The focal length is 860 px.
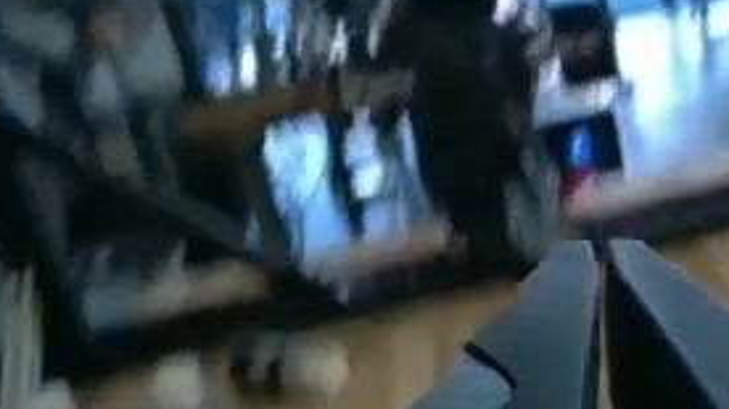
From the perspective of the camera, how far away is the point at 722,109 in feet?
11.158

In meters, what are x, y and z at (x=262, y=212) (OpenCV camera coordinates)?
(-0.202, 0.013, 1.872)

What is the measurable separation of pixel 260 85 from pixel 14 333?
1246 mm

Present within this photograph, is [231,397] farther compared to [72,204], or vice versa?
[72,204]

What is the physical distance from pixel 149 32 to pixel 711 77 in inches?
105.72

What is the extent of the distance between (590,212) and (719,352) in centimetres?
74.2

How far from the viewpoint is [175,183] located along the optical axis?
6.405ft

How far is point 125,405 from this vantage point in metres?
0.744

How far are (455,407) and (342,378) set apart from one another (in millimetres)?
608

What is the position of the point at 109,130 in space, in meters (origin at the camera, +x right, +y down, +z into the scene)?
(-0.535, -0.165, 1.979)

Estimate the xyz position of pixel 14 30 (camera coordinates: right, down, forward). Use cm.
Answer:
(-71.3, -36.8, 192.5)

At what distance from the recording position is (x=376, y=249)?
87.4 centimetres

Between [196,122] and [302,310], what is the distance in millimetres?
1137

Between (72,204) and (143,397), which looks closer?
(143,397)

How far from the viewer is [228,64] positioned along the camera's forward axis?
2.112m

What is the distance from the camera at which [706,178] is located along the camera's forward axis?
80.3 cm

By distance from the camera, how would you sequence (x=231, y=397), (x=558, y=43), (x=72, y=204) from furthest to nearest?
1. (x=72, y=204)
2. (x=231, y=397)
3. (x=558, y=43)

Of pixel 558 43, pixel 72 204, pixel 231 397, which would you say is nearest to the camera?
pixel 558 43

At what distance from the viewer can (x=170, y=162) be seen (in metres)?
1.936

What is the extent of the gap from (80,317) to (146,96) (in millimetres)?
1317

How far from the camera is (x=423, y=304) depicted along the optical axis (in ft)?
2.476

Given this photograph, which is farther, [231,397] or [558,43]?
[231,397]

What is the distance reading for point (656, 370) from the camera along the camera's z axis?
77 millimetres
